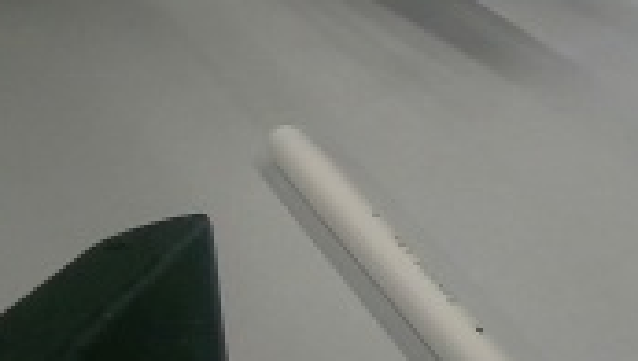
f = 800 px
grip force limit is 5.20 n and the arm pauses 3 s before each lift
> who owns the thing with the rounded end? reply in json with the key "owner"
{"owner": "can't tell from the photo"}
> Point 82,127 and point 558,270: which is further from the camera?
point 82,127
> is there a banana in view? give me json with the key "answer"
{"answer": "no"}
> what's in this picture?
a white rod-like object with a rounded end and small dark markings lies on a pale grey surface, with a dark green pointed shape at the lower left.
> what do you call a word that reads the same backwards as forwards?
it's called a palindrome.
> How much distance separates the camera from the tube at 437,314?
18.3 centimetres
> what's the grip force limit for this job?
the grip force limit is 5.20 n.
